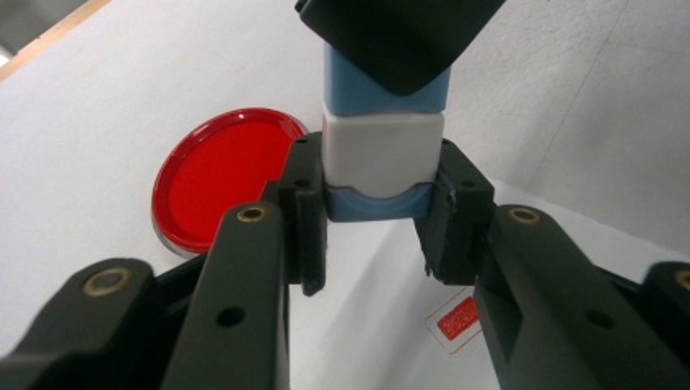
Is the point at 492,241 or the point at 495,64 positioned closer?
the point at 492,241

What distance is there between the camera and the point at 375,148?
0.085 m

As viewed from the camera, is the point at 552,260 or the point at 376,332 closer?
the point at 552,260

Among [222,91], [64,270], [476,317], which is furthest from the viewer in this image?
[222,91]

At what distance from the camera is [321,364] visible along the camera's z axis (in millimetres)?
118

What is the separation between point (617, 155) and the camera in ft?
0.431

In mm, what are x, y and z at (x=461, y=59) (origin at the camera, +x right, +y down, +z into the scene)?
(60, -68, 177)

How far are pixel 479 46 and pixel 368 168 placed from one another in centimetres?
13.1

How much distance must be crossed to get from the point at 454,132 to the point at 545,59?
0.194ft

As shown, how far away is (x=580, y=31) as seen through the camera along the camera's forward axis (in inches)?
6.61

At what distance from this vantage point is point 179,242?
0.141 metres

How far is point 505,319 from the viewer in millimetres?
74

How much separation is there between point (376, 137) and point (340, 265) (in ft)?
0.217

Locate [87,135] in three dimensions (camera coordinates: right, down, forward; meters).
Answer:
(-0.161, -0.037, 0.220)

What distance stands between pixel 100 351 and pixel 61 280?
0.515 ft

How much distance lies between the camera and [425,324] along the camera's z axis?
117 millimetres

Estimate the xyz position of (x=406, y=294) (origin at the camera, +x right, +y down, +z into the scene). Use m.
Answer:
(0.022, 0.035, 0.123)

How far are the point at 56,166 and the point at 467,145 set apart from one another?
23.5 cm

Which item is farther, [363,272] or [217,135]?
[217,135]

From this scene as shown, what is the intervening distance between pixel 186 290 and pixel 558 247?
7.4 centimetres

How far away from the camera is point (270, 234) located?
70 millimetres

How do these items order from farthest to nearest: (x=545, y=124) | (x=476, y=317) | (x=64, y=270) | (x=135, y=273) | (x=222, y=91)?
(x=222, y=91) → (x=64, y=270) → (x=545, y=124) → (x=476, y=317) → (x=135, y=273)

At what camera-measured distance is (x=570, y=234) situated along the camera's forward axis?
121mm
